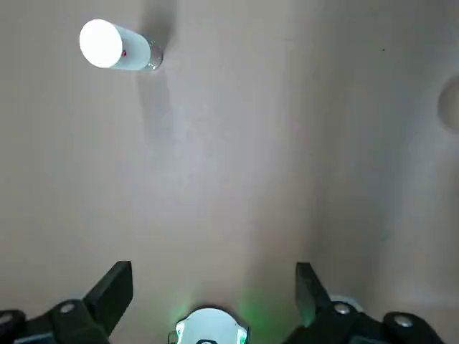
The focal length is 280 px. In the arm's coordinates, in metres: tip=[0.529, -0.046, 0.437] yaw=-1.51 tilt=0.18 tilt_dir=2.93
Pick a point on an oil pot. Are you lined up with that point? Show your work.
Oil pot: at (115, 49)
Where the gripper would land: (240, 137)
Gap right in the picture ~ -0.161 m
Gap up in the picture ~ 0.148 m
Picture right, in the arm's axes = (cos(yaw), sin(yaw)) = (cos(-1.51), sin(-1.51)) = (0.061, -0.998)
Picture up, in the arm's axes = (-sin(yaw), cos(yaw)) = (0.998, 0.061)
Move = gap right * picture right + gap up * picture up = -0.161 * (0.061, -0.998) + 0.148 * (0.998, 0.061) = (0.138, 0.170) m
Target = tip + move = (0.529, -0.046) + (0.138, 0.170) = (0.667, 0.124) m
Distance to move = sqrt(0.138**2 + 0.170**2) = 0.219 m
Lined up (within 0.02 m)? 0.219 >= 0.02, so no
